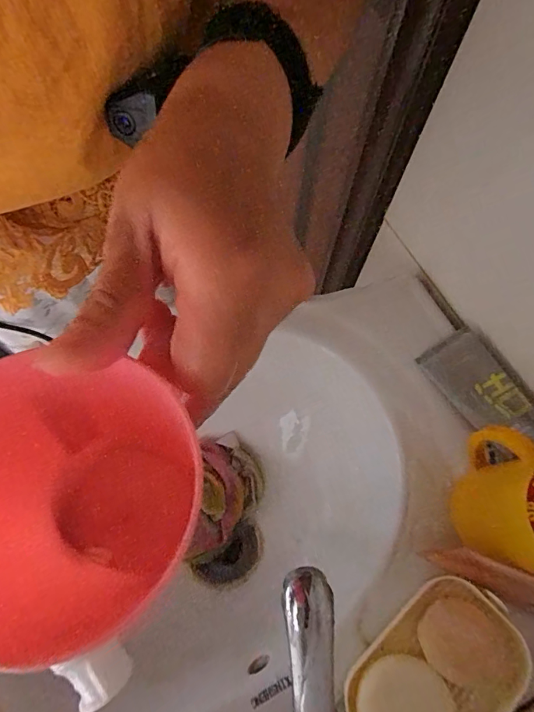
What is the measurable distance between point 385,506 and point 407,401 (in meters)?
0.096

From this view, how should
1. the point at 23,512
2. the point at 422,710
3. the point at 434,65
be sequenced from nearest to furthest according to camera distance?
the point at 23,512 < the point at 422,710 < the point at 434,65

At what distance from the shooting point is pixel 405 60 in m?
0.342

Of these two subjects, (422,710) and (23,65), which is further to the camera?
(422,710)

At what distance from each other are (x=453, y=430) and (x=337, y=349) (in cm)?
12.9

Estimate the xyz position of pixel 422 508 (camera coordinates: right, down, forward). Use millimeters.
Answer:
(131, 128, 352)

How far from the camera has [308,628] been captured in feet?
0.754

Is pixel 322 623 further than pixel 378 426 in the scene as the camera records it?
No

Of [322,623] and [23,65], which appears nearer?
[23,65]

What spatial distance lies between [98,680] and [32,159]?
243 millimetres

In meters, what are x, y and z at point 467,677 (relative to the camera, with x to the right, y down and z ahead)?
(0.138, 0.222, 0.288)

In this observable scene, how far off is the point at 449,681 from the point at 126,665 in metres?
0.227

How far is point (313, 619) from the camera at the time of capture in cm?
23.2

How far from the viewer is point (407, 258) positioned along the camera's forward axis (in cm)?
44.2

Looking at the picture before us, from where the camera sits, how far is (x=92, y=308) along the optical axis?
4.93 inches

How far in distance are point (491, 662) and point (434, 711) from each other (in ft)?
0.169

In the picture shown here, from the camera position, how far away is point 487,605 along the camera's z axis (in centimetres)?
30.5

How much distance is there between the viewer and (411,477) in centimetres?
36.5

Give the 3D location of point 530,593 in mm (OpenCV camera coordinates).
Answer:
(189, 170, 299)

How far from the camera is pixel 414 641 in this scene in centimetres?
30.2

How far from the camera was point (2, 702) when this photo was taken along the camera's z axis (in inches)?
11.88

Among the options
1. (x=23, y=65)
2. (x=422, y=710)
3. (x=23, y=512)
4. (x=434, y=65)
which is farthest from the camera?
(x=434, y=65)

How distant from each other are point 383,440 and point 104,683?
0.902ft
